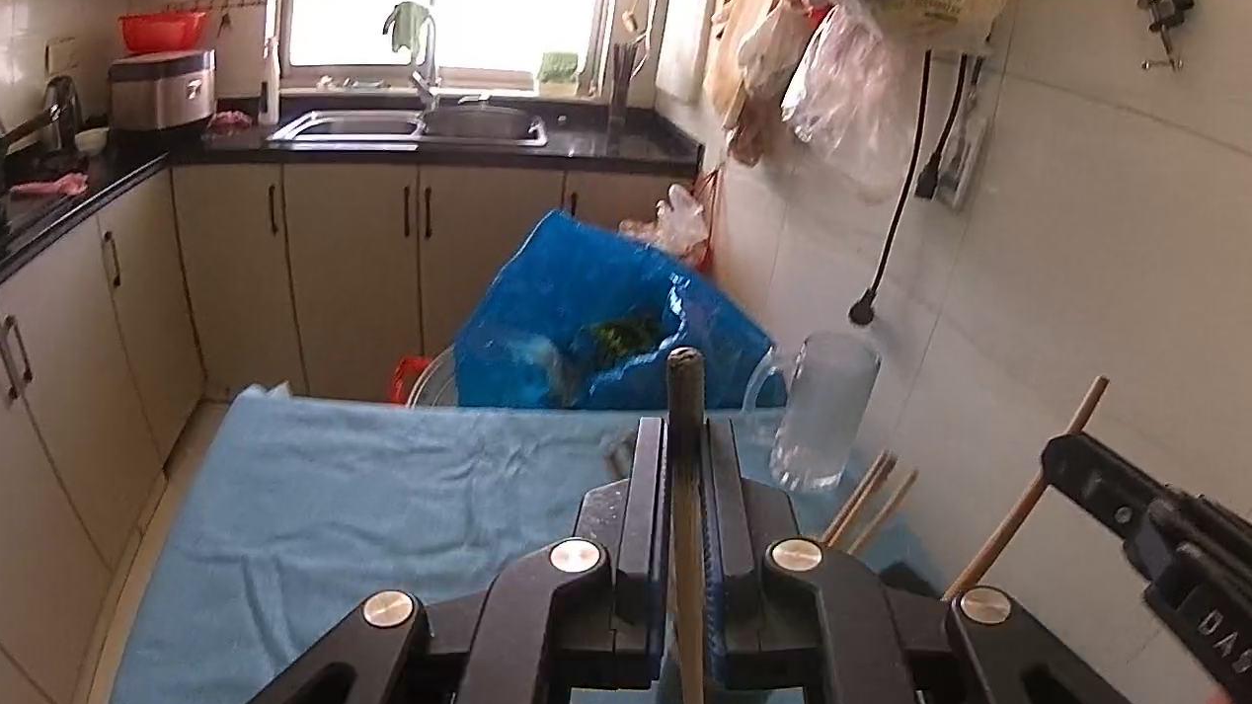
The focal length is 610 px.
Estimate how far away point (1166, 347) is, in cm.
39.4
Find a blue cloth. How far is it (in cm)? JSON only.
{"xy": [315, 507], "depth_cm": 44.0}
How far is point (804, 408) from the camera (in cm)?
57.3
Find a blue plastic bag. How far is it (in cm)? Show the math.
Location: (579, 292)
Edge pixels: (476, 308), (744, 314)
Apparent size = √((744 - 476)² + (314 - 308)²) = 268 px
Physical size ≈ 39.3 cm
Distance from the camera = focal length · physical size / apparent size = 610 · 39.3 / 268 = 89.5 cm
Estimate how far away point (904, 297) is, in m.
0.761
